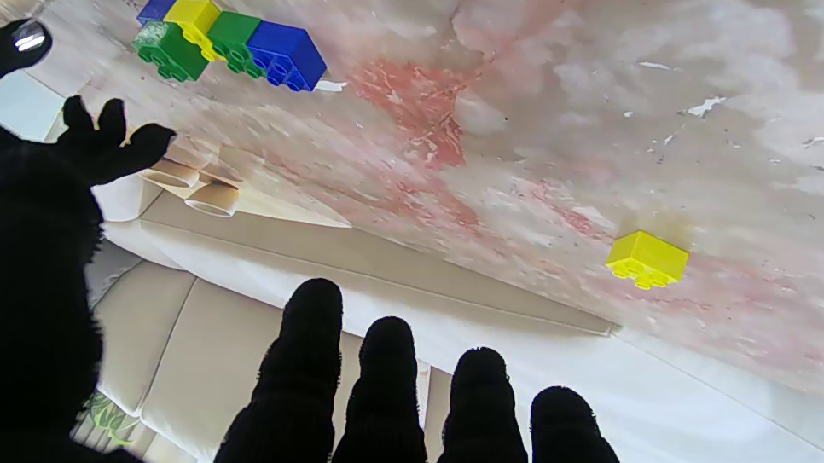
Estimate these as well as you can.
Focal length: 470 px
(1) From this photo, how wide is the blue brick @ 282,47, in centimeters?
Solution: 4.5
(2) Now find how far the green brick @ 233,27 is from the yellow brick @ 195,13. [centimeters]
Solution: 2.6
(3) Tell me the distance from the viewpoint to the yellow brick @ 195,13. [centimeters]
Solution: 27.0
